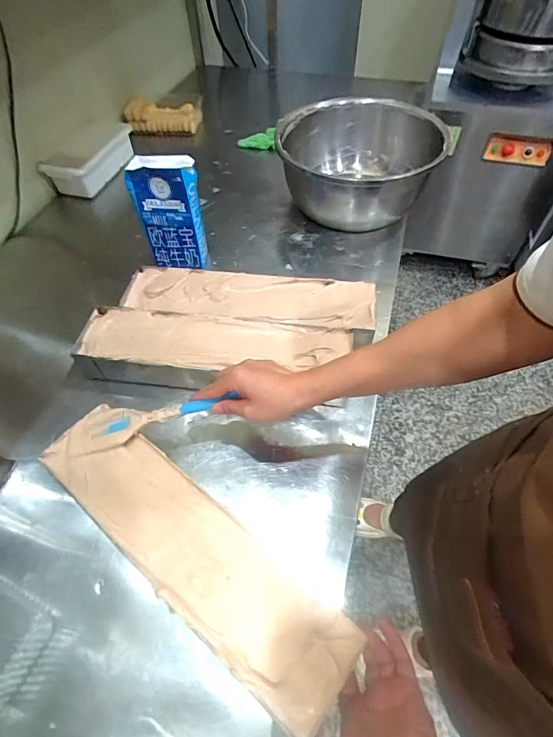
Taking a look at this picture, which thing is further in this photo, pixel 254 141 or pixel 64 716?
pixel 254 141

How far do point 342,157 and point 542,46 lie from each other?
770mm

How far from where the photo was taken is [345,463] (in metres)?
0.521

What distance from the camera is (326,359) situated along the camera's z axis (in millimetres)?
547

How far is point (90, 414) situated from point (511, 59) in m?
1.639

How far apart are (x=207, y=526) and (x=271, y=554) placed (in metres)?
0.100

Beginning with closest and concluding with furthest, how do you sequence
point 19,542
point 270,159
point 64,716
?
1. point 64,716
2. point 19,542
3. point 270,159

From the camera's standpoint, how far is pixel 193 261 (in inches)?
29.07

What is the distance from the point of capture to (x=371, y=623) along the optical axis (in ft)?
3.539

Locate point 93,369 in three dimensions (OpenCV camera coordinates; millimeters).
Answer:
(-290, 1, 614)

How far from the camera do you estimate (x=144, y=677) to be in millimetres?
390

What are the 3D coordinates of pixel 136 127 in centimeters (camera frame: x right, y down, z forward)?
(-38.2, -65.8, 105.7)

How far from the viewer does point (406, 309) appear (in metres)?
1.783

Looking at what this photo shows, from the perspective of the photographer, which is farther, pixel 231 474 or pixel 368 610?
pixel 368 610

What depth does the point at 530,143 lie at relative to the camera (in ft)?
4.359

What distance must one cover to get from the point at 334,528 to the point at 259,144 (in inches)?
37.97

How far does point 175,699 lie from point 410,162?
0.963 m

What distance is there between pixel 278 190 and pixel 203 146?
1.280 ft

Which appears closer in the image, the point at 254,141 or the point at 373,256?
the point at 373,256

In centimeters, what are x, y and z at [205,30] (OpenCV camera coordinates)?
(-23.4, -112.2, 128.1)

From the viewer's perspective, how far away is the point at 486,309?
341 mm

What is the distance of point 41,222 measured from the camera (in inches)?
35.05

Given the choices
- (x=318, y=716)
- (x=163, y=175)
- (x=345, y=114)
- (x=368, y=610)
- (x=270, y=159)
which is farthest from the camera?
(x=368, y=610)
